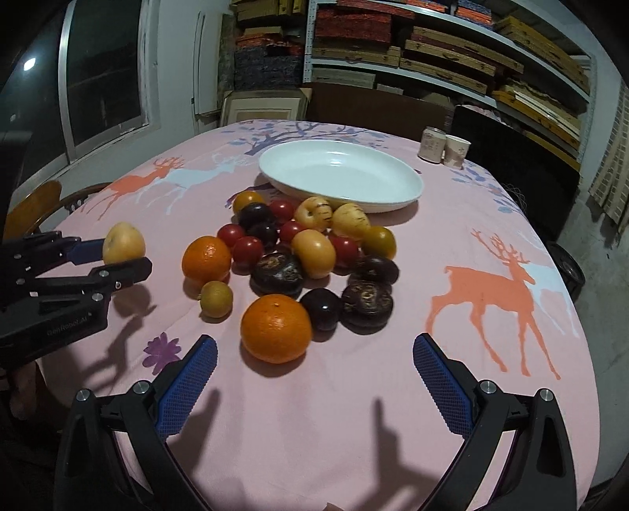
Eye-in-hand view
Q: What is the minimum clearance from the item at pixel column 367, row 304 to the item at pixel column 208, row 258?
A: 9 centimetres
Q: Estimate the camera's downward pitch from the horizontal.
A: 42°
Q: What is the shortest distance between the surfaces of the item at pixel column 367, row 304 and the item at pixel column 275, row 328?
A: 3 centimetres
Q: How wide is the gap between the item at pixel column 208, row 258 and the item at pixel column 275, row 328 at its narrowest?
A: 5 centimetres
